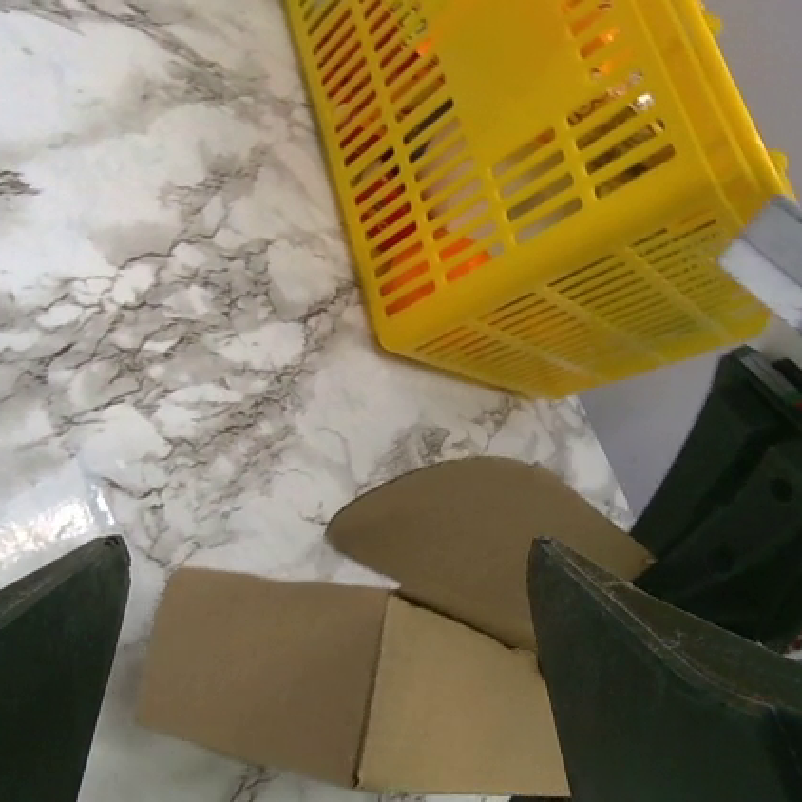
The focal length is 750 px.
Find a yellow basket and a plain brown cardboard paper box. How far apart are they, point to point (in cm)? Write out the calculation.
Yellow basket: pixel (548, 162), depth ~ 40.4 cm
Plain brown cardboard paper box: pixel (409, 688), depth ~ 20.3 cm
Offset in the image plane ~ 24.3 cm
Depth offset = 40.4 - 20.3 = 20.1 cm
Straight-line distance = sqrt(offset in the image plane**2 + depth offset**2) = sqrt(24.3**2 + 20.1**2) = 31.5 cm
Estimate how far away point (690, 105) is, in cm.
33.8
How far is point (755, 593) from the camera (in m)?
0.254
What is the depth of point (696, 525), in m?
0.246
